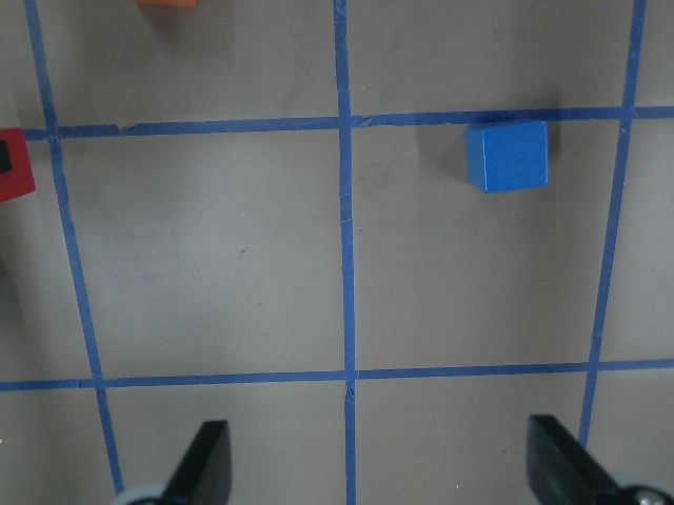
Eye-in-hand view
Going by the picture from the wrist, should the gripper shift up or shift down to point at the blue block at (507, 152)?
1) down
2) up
2
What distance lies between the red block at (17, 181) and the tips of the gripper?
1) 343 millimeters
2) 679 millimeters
1
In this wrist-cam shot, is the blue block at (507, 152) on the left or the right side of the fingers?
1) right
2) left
1
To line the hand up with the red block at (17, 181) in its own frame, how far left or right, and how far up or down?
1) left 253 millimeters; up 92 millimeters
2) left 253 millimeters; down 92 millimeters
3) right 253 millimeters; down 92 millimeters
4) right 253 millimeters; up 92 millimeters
1
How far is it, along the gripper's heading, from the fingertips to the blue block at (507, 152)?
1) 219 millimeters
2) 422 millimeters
1
